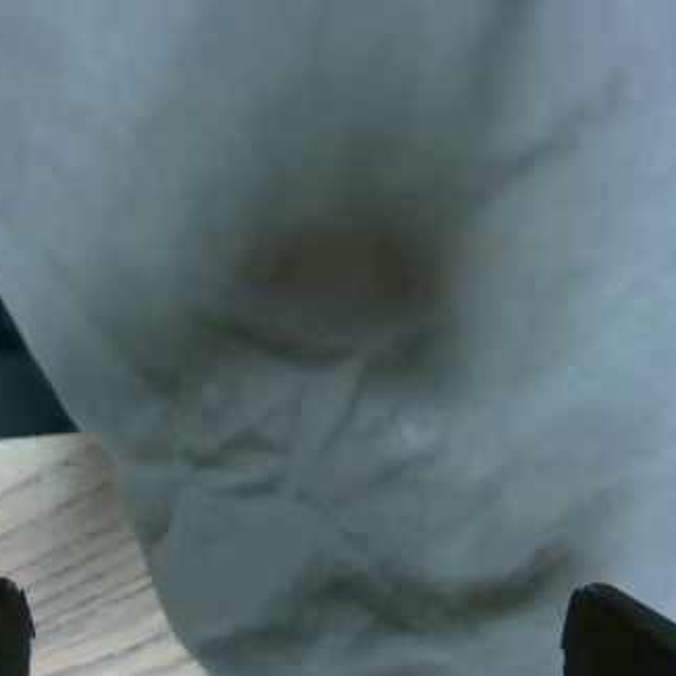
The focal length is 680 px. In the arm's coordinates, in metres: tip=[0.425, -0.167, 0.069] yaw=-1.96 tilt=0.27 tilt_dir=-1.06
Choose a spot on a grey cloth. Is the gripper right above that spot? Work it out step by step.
Grey cloth: pixel (479, 277)
Going straight down, the gripper lands at: (260, 504)
Offset right in the picture ≈ 0.040 m
Offset up in the picture ≈ 0.045 m
Picture right, in the arm's axes = (cos(yaw), sin(yaw)) = (cos(-1.96), sin(-1.96)) = (-0.379, -0.925)
Picture up, in the arm's axes = (-sin(yaw), cos(yaw)) = (0.925, -0.379)
Move = offset right · picture right + offset up · picture up = 0.040 · (-0.379, -0.925) + 0.045 · (0.925, -0.379) = (0.026, -0.054) m
New position = tip + move = (0.425, -0.167) + (0.026, -0.054) = (0.451, -0.221) m
Length of the move = √(0.026² + (-0.054)²) = 0.060 m
Lined up (within 0.02 m)? 0.060 ≥ 0.02, so no
